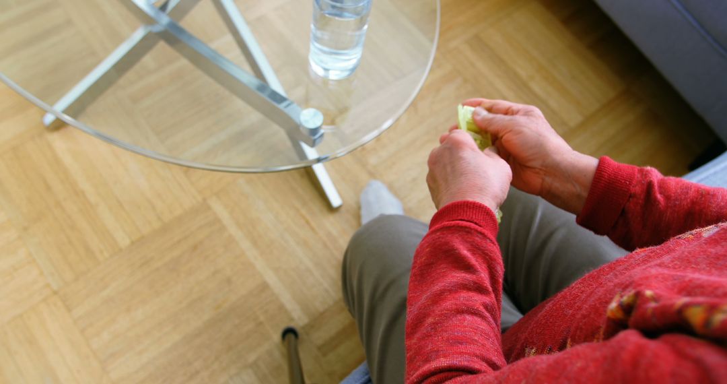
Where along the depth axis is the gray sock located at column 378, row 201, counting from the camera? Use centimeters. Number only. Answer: 139.6
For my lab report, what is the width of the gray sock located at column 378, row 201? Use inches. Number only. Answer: 3.0
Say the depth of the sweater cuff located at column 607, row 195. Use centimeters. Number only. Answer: 95.0
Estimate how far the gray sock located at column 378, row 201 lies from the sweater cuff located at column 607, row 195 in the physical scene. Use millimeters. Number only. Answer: 523
